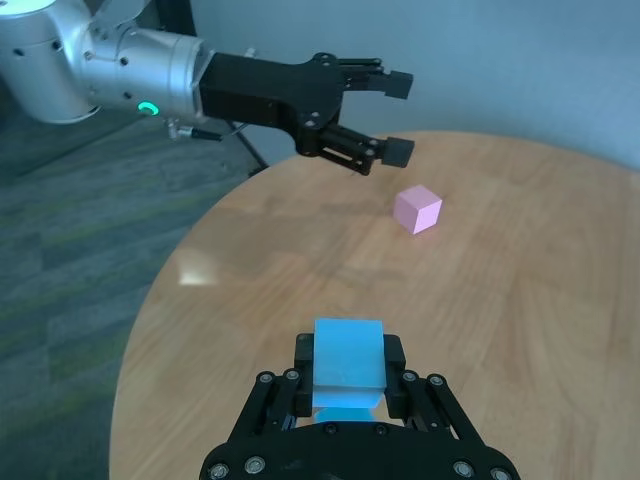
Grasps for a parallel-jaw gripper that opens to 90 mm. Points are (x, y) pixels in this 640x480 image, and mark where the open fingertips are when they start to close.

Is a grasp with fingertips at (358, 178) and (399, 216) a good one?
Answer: No

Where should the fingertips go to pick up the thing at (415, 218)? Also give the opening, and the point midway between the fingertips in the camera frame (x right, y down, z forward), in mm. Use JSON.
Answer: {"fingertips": [[389, 197], [439, 238]], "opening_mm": 73, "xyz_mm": [91, -25, 385]}

